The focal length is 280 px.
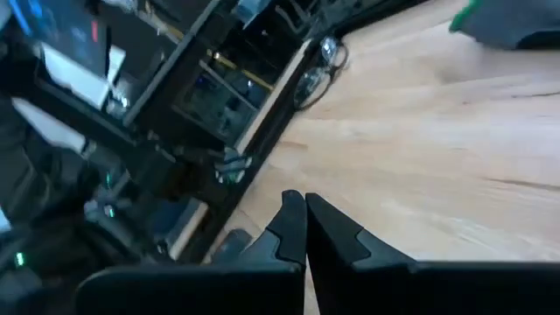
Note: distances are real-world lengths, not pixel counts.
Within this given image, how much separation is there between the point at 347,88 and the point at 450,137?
197 mm

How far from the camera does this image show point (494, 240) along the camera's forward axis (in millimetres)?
163

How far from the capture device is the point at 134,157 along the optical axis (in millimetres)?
408

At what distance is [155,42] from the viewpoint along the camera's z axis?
2.166 metres

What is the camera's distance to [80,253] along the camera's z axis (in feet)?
0.743

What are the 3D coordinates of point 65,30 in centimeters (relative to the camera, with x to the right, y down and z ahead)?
(-69.1, -41.0, 90.1)

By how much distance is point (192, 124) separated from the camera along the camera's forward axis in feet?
3.003

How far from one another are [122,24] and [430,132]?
8.303 ft

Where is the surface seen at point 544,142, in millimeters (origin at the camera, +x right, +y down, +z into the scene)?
(159, -10, 170)

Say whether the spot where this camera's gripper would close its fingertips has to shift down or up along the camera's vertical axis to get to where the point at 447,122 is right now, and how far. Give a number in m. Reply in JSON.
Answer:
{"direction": "up", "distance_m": 0.048}

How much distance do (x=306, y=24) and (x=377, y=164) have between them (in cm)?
277.1

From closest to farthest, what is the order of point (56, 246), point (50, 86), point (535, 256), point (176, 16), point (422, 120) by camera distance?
point (535, 256)
point (56, 246)
point (422, 120)
point (50, 86)
point (176, 16)

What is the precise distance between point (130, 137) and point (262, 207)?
0.217m

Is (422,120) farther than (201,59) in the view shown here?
No

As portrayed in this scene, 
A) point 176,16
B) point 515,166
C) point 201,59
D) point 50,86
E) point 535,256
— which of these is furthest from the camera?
point 176,16

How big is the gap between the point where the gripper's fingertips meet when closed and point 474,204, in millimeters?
136

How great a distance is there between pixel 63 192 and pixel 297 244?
10.07 inches

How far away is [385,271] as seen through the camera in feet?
0.148

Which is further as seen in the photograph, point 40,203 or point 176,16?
point 176,16

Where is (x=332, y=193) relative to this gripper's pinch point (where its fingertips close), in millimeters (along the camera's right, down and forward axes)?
(44, 19, 190)

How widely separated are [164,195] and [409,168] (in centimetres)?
34.6

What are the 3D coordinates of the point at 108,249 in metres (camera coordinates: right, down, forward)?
(-0.148, 0.079, 0.243)

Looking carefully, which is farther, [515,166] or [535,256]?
[515,166]

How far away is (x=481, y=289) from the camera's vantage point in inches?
1.36

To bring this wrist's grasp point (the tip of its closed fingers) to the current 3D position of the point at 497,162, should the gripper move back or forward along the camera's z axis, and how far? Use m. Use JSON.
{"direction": "forward", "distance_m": 0.076}

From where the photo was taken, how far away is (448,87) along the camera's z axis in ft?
0.831

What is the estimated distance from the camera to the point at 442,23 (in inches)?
12.27
